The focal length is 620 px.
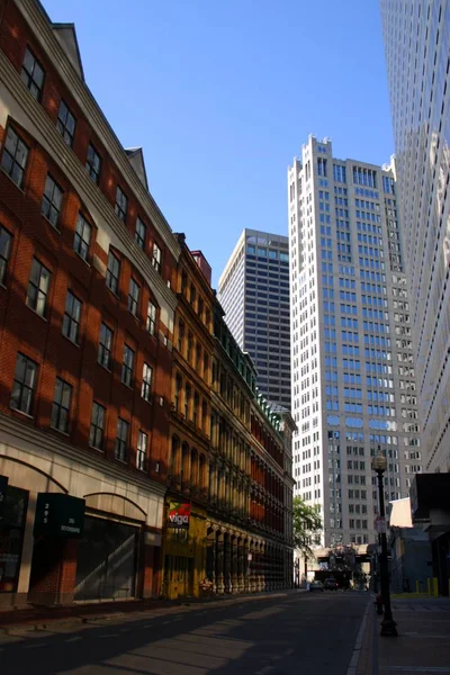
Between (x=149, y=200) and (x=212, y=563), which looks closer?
(x=149, y=200)

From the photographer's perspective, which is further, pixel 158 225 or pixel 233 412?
pixel 233 412

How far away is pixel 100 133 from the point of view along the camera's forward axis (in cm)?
3105

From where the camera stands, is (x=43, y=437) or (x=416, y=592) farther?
(x=416, y=592)

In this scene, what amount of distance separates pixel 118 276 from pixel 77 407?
8.68 m

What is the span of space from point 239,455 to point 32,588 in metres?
36.2

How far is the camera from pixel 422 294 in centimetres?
6306

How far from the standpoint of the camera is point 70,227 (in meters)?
27.5

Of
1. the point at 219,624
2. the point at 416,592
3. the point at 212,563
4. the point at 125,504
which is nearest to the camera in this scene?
the point at 219,624

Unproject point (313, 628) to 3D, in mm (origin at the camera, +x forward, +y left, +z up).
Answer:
(21281, -3022, -9952)

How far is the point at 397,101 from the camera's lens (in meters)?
77.1

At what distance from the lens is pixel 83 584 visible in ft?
90.7

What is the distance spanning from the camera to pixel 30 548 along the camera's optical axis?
2294cm

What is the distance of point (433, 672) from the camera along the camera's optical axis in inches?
433

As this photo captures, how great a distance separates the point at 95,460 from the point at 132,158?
17949 millimetres

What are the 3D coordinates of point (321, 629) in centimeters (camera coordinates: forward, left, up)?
(2102, -325, -987)

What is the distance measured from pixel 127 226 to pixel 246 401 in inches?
1287

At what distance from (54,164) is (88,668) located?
20.9 metres

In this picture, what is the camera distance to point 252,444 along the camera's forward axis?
214 ft

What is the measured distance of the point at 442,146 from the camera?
41969 millimetres

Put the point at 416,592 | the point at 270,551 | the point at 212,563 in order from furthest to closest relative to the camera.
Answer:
the point at 270,551
the point at 416,592
the point at 212,563

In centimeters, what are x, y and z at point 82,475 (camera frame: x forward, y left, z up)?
(2723, 623, -604)

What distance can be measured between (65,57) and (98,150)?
16.2 ft
